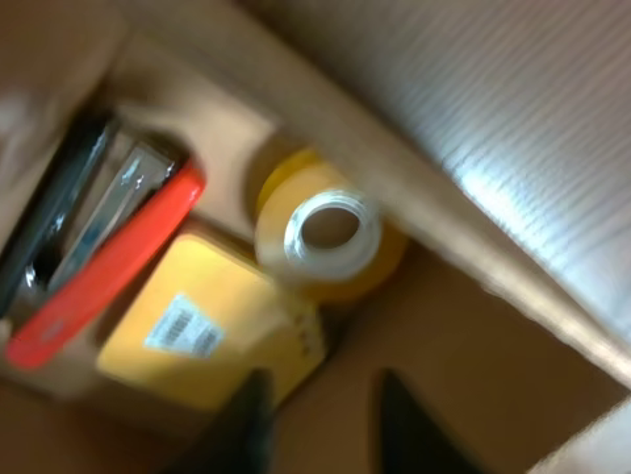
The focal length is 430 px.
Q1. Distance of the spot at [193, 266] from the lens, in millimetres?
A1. 157mm

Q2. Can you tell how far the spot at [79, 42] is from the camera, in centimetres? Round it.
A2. 12cm

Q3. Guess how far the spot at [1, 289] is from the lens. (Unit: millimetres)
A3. 148mm

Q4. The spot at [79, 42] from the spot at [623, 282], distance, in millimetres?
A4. 245mm

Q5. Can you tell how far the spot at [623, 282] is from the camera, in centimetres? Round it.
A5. 20cm

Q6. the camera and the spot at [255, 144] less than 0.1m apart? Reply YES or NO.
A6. NO

